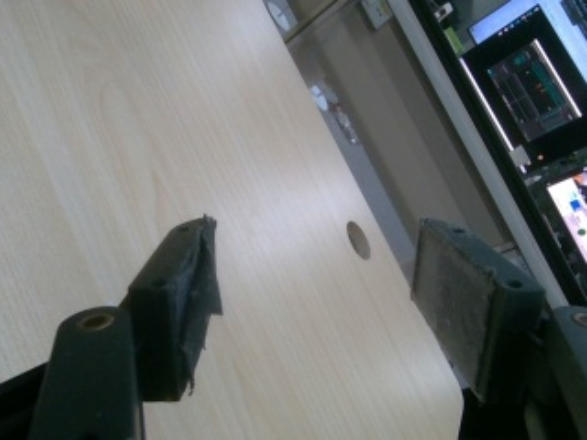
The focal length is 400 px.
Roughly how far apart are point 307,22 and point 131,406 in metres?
2.140

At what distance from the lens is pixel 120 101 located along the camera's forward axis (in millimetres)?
266

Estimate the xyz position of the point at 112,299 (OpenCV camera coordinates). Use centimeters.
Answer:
(-9.4, 4.2, 20.4)

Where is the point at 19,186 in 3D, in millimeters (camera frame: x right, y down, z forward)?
(-134, -17, 189)

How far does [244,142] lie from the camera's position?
0.374 meters

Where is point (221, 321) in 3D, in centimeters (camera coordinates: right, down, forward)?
(-4.7, 6.6, 25.8)

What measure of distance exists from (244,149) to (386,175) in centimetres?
164.4

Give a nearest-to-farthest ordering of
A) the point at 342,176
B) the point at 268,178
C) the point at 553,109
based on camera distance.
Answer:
the point at 268,178 < the point at 342,176 < the point at 553,109

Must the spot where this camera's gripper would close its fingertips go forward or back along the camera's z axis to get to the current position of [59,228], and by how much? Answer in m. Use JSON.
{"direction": "forward", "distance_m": 0.084}

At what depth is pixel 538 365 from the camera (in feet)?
0.228

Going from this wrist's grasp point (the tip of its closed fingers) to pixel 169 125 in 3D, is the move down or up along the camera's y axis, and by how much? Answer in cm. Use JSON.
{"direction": "up", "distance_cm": 7.8}

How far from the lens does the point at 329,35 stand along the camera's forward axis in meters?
1.923

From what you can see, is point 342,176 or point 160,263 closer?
point 160,263

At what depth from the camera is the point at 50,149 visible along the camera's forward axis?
8.27 inches

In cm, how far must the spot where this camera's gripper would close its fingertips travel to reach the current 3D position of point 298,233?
27.1

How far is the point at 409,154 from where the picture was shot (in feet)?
6.124

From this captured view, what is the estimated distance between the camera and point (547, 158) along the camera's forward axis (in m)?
1.777

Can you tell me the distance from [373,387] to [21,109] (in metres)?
0.351

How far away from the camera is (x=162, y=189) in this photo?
265 mm

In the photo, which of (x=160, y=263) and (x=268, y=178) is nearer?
(x=160, y=263)

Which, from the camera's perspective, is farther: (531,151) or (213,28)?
(531,151)

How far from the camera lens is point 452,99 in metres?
1.296

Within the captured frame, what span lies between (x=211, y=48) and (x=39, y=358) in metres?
0.330

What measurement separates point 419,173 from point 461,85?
65.8 cm

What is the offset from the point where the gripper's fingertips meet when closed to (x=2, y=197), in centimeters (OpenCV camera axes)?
(-14.1, -1.7, 6.8)

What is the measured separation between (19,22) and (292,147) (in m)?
0.278

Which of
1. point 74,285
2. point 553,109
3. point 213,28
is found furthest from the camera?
point 553,109
